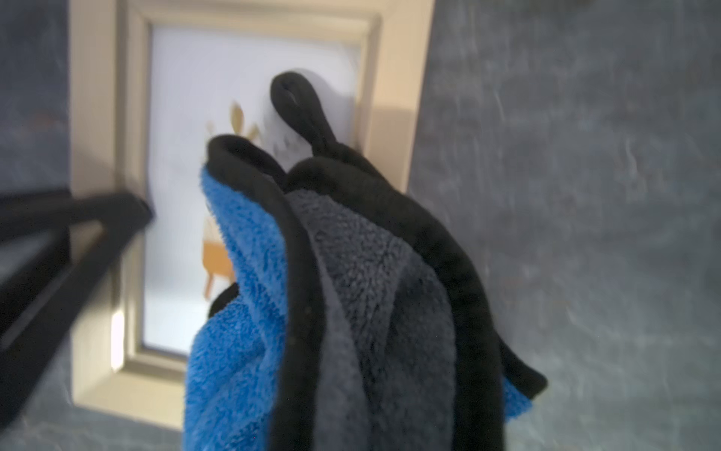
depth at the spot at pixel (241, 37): 11.1 centimeters
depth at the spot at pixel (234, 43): 11.2 centimeters
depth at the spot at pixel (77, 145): 11.2 centimeters
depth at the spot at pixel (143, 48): 11.3 centimeters
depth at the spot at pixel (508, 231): 11.3 centimeters
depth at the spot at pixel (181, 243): 12.5 centimeters
